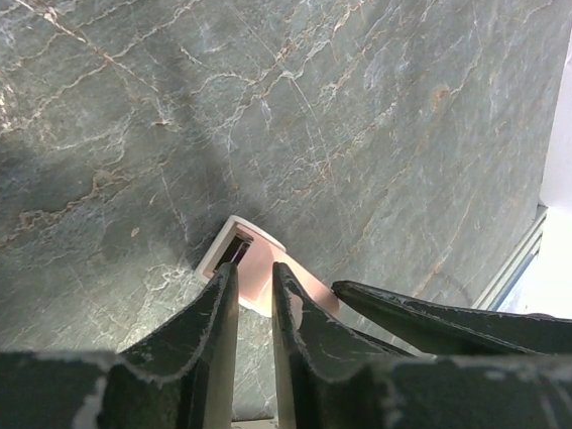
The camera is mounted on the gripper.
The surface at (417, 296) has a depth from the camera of 351 millimetres.
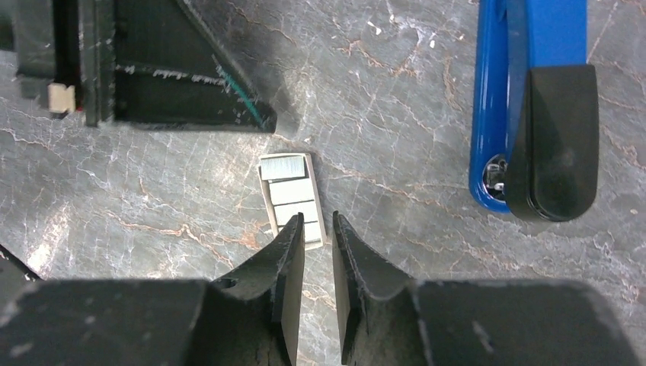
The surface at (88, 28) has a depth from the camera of 115 millimetres.
